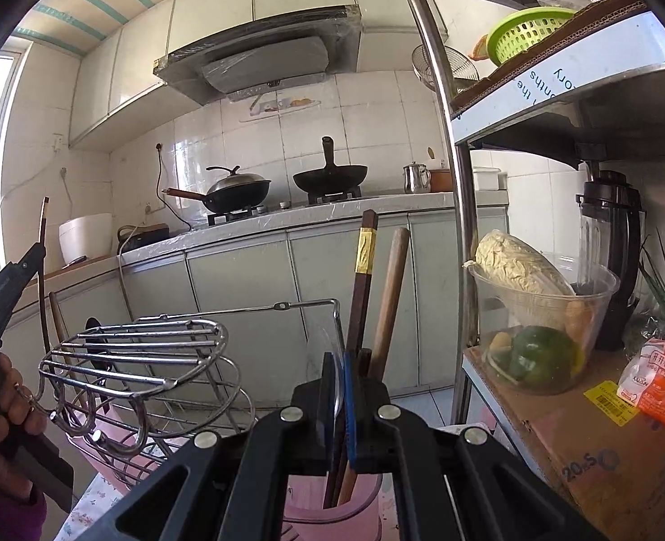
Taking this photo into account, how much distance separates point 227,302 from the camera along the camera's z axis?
93.9 centimetres

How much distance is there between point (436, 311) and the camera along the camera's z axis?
925mm

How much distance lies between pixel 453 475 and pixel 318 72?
1.621 metres

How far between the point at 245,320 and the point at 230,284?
141mm

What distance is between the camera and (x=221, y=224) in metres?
0.894

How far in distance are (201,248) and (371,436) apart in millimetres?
963

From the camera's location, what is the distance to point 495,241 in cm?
36.2

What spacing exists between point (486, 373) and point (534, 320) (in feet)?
0.359

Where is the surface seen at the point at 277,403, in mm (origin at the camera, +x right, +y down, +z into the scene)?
(-232, 546, 1037)

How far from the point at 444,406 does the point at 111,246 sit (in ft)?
5.470

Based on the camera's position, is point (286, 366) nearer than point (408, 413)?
No

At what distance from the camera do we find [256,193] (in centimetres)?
113.7

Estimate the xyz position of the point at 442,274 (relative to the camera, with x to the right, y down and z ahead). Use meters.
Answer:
(0.373, 0.009, 0.896)

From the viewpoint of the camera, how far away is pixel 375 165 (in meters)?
1.356

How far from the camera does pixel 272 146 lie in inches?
53.18

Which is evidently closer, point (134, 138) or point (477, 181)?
point (477, 181)

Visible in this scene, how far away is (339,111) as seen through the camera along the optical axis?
1301 mm

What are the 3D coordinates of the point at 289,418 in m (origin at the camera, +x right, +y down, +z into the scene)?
(-0.014, 0.045, 0.075)

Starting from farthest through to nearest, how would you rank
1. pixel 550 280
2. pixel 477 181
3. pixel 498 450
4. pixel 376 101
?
1. pixel 376 101
2. pixel 477 181
3. pixel 550 280
4. pixel 498 450

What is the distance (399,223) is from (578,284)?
2.018 ft

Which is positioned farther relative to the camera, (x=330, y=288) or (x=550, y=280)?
(x=330, y=288)

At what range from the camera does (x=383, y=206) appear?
0.848 metres

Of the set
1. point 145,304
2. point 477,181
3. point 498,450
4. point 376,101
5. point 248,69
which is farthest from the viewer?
point 376,101
